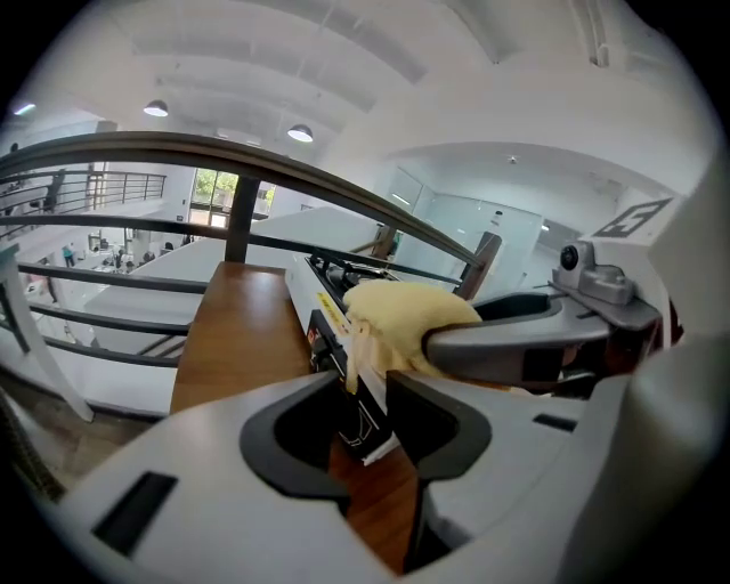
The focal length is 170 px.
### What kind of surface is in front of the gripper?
It is a brown wooden surface beside a railing.

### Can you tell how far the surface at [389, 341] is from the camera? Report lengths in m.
0.1

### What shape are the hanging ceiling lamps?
Dome-shaped

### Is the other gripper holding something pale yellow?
Yes, it is.

